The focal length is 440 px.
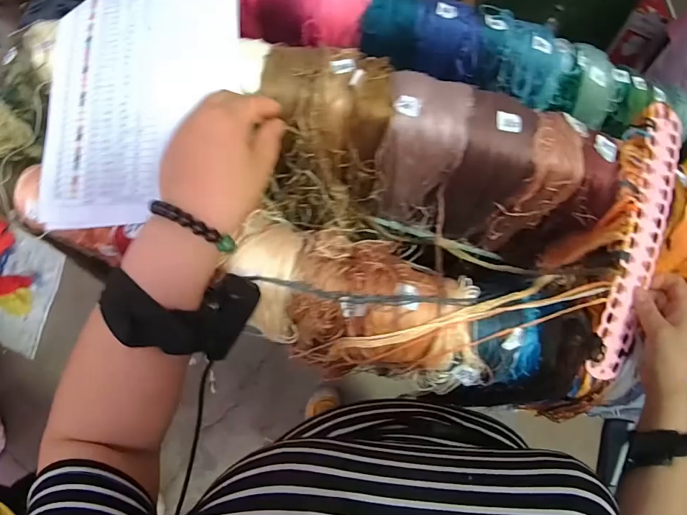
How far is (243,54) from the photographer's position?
15.51 inches

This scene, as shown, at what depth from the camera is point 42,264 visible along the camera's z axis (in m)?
1.404

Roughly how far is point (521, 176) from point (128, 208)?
38.2cm

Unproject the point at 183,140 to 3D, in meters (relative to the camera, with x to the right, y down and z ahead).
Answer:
(-0.114, -0.083, 0.294)

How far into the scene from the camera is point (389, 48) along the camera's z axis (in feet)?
1.735

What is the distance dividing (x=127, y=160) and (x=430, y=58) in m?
0.401

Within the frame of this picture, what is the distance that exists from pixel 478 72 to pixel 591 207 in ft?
0.812

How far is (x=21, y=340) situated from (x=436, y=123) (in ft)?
5.435

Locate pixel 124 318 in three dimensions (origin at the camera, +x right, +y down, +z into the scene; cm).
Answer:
(-13.6, 4.2, 25.5)

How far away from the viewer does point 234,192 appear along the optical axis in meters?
0.293

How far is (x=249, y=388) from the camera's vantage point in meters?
1.355

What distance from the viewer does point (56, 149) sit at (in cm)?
37.1

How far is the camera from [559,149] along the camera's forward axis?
1.302 feet

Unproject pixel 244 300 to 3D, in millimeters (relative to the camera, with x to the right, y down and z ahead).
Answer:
(-76, 35, 341)

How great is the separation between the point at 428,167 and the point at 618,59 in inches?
40.26

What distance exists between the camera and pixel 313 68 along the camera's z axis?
15.29 inches

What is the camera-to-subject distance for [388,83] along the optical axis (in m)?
0.400
